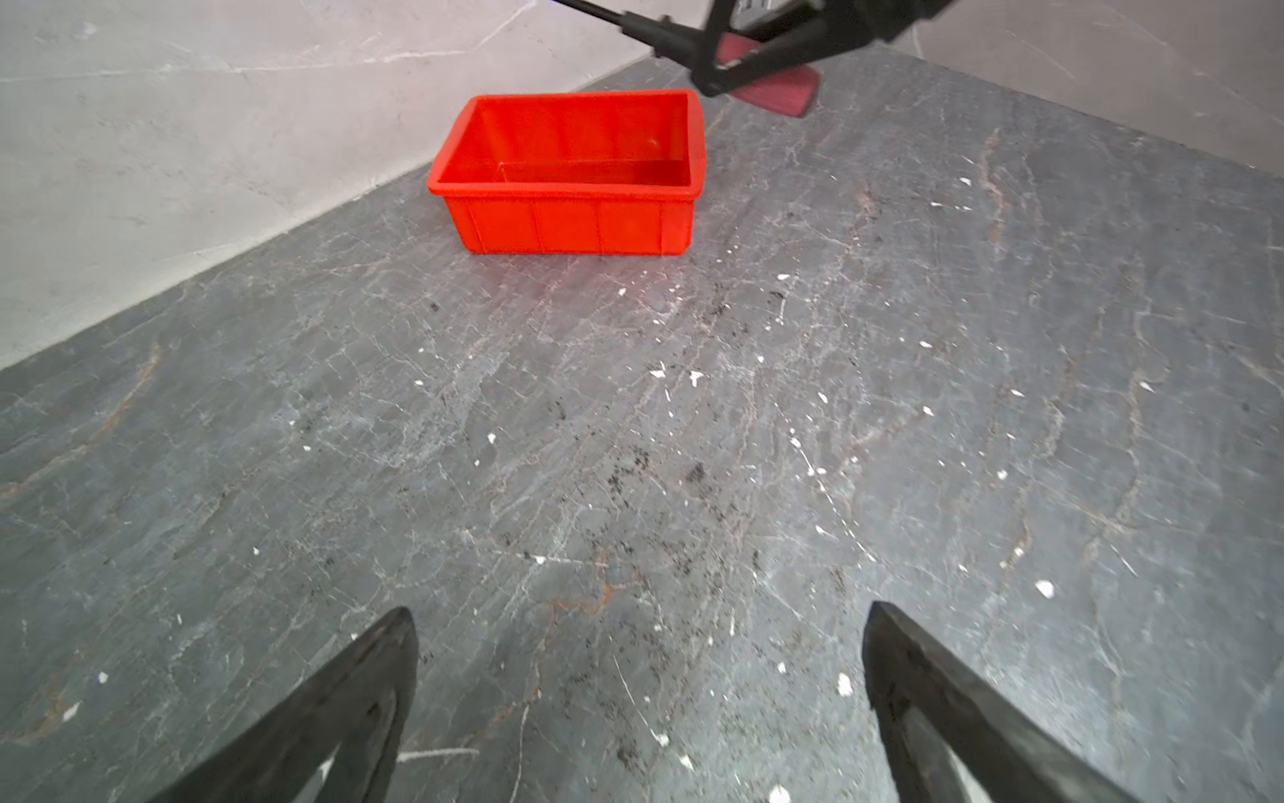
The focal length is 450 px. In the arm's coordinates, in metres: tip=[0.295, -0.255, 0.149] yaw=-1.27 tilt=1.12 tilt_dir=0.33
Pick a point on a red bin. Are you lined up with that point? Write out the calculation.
Red bin: pixel (515, 188)
Where the gripper would land if lowered straight down: (654, 708)
Gap right in the image ~ -0.086 m
Gap up in the image ~ 0.275 m
Image right, in the arm's axes = (cos(yaw), sin(yaw)) = (cos(-1.27), sin(-1.27)) = (0.296, -0.955)
Image up, in the arm's axes = (-sin(yaw), cos(yaw)) = (0.955, 0.296)
Move = gap right * image right + gap up * image up = -0.086 * (0.296, -0.955) + 0.275 * (0.955, 0.296) = (0.237, 0.164) m
Target = tip + move = (0.295, -0.255) + (0.237, 0.164) = (0.532, -0.091) m
Length of the move = sqrt(0.237**2 + 0.164**2) = 0.288 m
Lined up (within 0.02 m)? 0.288 >= 0.02, so no
